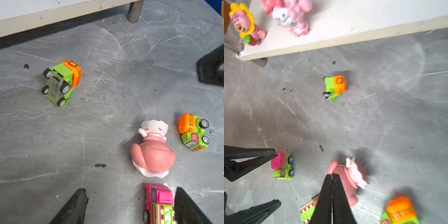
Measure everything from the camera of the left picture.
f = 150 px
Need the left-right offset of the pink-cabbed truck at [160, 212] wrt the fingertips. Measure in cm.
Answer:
right: 3.2
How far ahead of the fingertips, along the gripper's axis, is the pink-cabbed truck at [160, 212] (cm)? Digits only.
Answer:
2.8
